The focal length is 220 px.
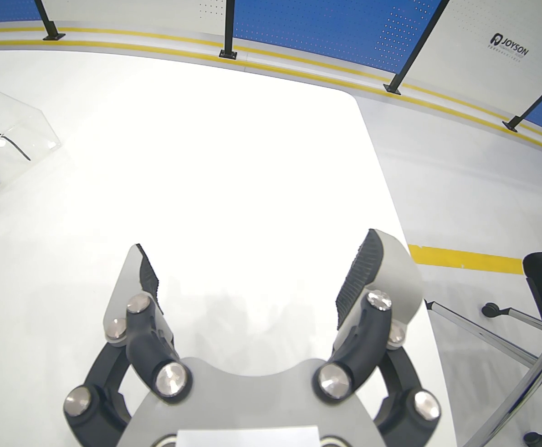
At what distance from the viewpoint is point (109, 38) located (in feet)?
4.451

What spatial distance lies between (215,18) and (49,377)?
197.8cm

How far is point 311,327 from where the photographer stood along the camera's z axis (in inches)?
7.20

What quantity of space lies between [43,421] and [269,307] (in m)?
0.169

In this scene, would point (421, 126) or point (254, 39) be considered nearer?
point (254, 39)

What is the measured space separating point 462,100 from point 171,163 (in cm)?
306.1

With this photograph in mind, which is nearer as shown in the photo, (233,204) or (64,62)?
(233,204)

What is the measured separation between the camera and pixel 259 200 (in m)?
0.246

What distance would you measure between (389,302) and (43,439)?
0.714ft

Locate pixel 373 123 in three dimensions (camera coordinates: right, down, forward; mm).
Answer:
(770, -747, 1643)

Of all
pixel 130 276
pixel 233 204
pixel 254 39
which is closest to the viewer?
pixel 130 276

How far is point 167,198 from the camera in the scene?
0.749 ft

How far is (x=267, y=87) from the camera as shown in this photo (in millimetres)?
378

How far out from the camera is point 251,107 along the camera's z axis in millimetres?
340

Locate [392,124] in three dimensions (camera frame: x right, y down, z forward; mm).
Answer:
(936, -753, 1684)

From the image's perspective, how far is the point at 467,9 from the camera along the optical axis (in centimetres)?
154.3

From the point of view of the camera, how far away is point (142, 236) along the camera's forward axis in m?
0.202

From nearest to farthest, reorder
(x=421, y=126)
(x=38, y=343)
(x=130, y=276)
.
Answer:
(x=130, y=276) → (x=38, y=343) → (x=421, y=126)

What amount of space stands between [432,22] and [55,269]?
102.08 inches

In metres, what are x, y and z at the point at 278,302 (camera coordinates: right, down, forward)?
(0.006, 0.068, 0.190)

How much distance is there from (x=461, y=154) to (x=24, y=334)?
7.640 feet

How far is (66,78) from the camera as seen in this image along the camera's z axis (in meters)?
0.304

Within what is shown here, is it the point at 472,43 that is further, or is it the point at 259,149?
the point at 472,43
